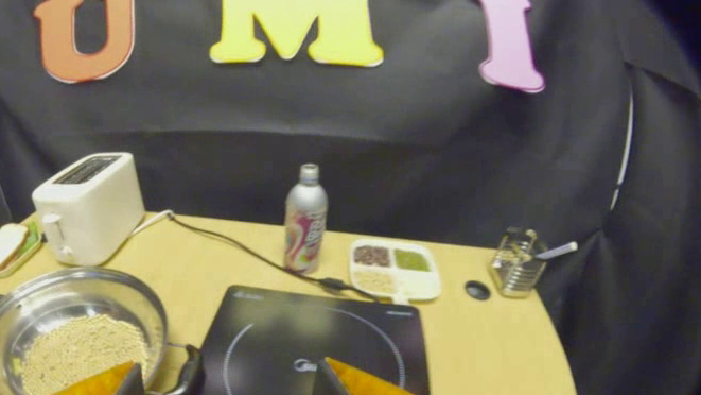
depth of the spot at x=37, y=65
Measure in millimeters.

Approximately 541 mm

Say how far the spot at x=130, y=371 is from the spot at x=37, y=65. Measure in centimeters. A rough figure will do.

Approximately 94 cm

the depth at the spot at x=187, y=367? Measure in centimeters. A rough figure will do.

Approximately 29 cm

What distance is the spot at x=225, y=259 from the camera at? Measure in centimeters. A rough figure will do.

Approximately 57 cm

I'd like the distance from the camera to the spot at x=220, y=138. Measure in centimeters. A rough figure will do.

Approximately 70 cm

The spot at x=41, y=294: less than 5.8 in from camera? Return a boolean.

False

